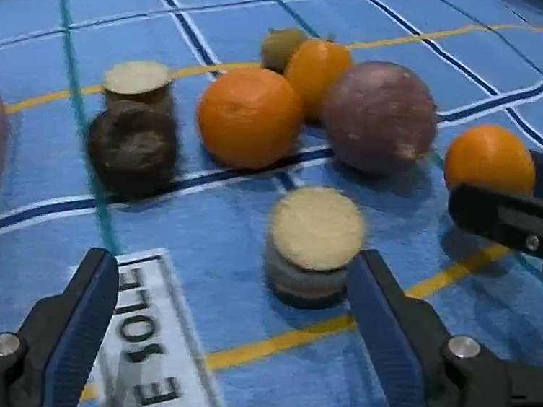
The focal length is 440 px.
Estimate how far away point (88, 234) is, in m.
0.17
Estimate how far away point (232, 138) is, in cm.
18.0
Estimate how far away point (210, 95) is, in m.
0.19
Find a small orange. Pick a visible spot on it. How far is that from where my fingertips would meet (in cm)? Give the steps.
Where the fingertips would meet: at (229, 257), depth ≈ 13.1 cm
Small orange: at (252, 112), depth ≈ 17.8 cm
Ahead = object depth - fingertip depth = 17.8 - 13.1 = 4.7 cm
Right of the fingertips ≈ 0.9 cm
Down from the fingertips ≈ -4.7 cm
Total distance = √(ahead² + right² + down²) = √(4.7² + 0.9² + (-4.7)²) = 6.7 cm
